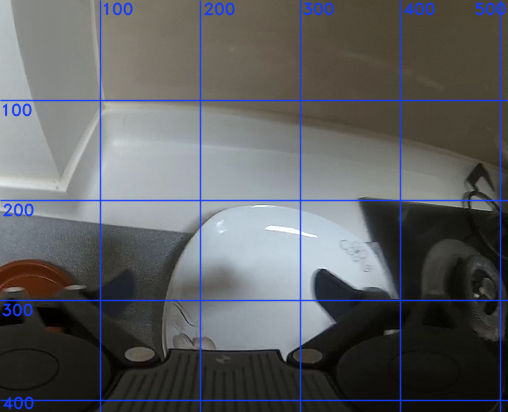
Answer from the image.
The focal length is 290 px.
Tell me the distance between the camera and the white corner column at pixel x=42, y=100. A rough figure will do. 188 mm
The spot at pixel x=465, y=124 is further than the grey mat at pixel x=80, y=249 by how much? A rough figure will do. 150 mm
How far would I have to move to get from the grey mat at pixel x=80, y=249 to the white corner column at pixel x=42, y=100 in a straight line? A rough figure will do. 148 mm
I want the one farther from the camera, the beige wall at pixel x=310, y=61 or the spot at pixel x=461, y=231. the spot at pixel x=461, y=231
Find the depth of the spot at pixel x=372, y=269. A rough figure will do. 271 mm
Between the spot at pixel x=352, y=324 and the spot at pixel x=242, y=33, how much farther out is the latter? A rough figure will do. 197 mm
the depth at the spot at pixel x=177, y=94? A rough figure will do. 327 mm
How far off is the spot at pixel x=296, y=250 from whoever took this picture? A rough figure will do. 285 mm
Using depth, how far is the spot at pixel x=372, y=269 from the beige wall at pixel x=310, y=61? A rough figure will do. 243 mm
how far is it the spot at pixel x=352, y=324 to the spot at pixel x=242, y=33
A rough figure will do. 299 mm
